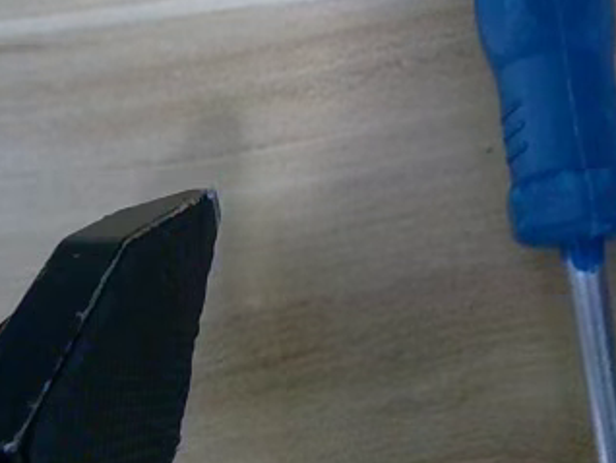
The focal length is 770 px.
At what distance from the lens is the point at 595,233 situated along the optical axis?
0.091m

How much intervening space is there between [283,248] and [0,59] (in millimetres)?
59

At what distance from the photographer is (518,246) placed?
107mm

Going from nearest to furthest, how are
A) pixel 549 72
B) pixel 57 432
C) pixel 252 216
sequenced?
pixel 57 432
pixel 549 72
pixel 252 216

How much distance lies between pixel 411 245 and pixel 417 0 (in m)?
0.038

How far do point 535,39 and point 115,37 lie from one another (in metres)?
0.069

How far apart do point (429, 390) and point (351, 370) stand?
11mm

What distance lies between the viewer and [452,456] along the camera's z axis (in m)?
0.106

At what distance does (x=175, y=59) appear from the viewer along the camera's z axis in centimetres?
12.4

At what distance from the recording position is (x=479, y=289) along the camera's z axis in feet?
0.354

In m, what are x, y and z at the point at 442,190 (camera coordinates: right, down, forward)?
(0.020, -0.006, 0.111)

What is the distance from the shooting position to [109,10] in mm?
128

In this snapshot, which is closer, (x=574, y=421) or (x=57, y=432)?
(x=57, y=432)

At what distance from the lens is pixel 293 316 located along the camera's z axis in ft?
0.372

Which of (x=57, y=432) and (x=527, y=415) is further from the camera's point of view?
(x=527, y=415)

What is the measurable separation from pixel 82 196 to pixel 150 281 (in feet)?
0.156

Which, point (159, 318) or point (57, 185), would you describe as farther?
point (57, 185)

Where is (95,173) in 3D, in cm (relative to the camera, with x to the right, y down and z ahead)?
(-3.3, -0.9, 12.5)

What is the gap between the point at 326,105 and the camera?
117 millimetres

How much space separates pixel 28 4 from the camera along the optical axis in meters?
0.132

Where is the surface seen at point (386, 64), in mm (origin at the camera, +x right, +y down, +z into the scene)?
(12, -26, 115)

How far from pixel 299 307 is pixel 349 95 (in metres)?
0.033

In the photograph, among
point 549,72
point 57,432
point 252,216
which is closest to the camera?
point 57,432
